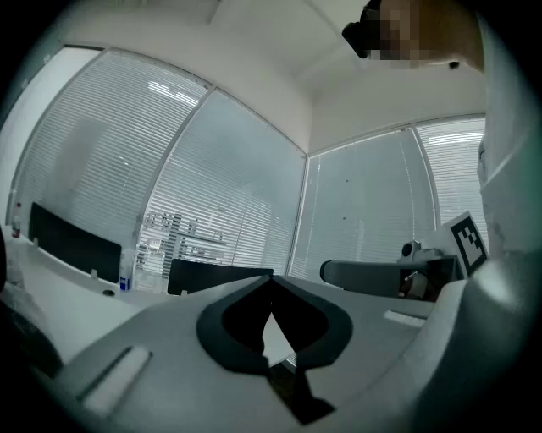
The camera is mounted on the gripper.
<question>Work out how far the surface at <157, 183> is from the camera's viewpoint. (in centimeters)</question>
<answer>around 56.7 centimeters</answer>
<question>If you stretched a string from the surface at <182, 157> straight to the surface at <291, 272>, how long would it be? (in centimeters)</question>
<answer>around 129.2 centimeters</answer>
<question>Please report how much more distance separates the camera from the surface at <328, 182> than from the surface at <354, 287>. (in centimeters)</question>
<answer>around 106.8 centimeters</answer>
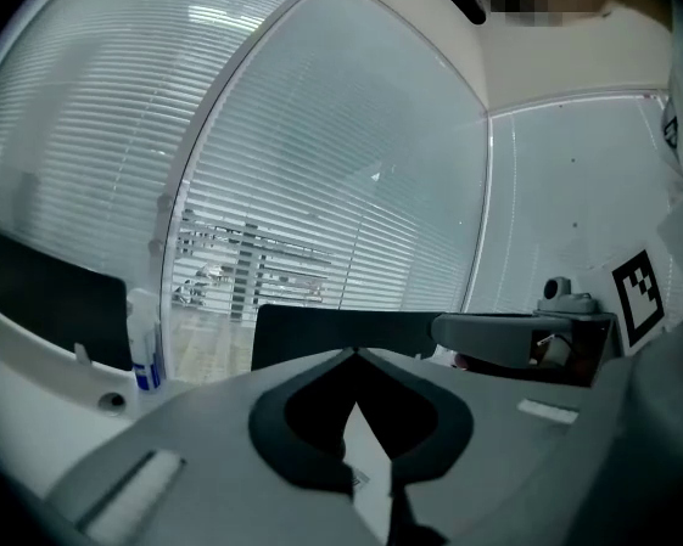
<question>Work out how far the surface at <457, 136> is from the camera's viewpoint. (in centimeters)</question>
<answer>around 62.0 centimeters</answer>
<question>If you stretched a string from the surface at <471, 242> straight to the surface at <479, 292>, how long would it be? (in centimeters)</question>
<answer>around 27.2 centimeters</answer>
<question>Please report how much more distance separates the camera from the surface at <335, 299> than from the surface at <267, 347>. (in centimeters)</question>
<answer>around 10.2 centimeters</answer>
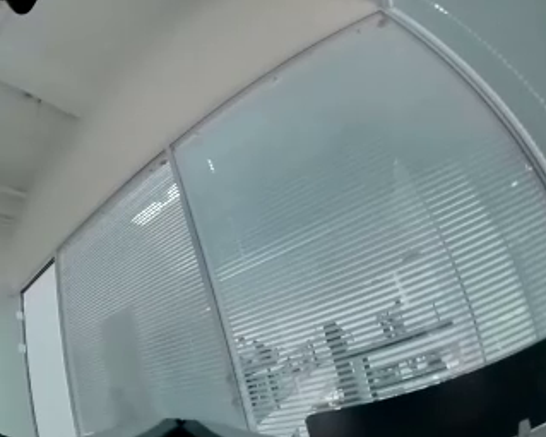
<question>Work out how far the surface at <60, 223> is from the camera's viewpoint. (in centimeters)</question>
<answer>around 147.3 centimeters</answer>
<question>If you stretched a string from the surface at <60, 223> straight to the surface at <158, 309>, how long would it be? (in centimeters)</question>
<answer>around 120.1 centimeters</answer>
